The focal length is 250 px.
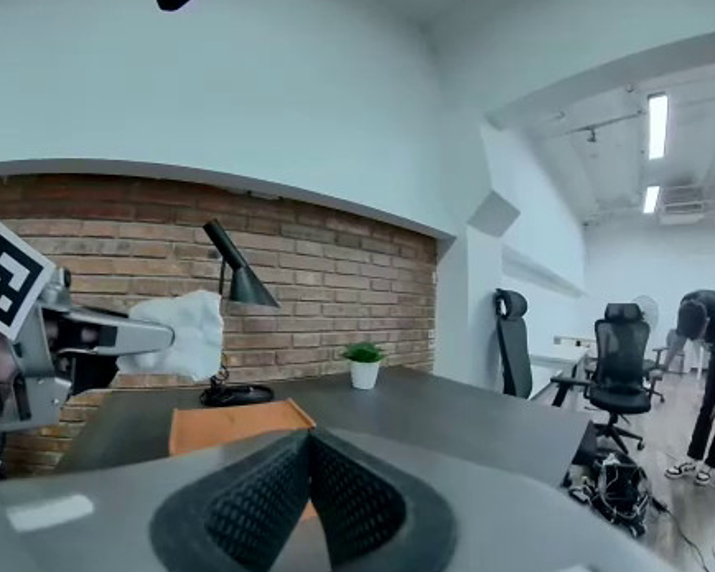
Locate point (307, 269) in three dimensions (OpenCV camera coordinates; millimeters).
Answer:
(-191, -65, 944)

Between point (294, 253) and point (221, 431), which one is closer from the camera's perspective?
point (221, 431)

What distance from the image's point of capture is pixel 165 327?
198 millimetres

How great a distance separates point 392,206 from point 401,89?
0.748 meters

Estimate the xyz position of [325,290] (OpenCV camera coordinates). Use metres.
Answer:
(-0.127, 0.019, 0.988)

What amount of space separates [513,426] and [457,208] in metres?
1.091

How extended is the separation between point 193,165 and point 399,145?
907 millimetres

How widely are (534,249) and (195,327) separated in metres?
2.758

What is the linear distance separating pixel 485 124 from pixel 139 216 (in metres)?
1.723

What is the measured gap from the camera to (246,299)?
0.626 m

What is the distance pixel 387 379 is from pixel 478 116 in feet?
4.872

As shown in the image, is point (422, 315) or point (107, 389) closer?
point (107, 389)

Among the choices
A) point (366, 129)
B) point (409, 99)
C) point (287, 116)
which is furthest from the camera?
point (409, 99)

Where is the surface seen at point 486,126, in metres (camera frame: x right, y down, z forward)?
(0.768, -0.914, 1.287)

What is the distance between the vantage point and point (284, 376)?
861 millimetres

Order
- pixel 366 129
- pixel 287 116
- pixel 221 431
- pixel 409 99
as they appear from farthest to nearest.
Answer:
pixel 409 99 > pixel 366 129 > pixel 287 116 > pixel 221 431

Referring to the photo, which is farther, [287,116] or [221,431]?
[287,116]

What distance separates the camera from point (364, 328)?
109.9 centimetres

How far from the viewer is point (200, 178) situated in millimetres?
656

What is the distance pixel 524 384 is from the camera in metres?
1.260

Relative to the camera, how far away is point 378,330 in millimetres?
1145

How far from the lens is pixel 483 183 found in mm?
1223

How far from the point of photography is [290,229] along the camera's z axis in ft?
2.990
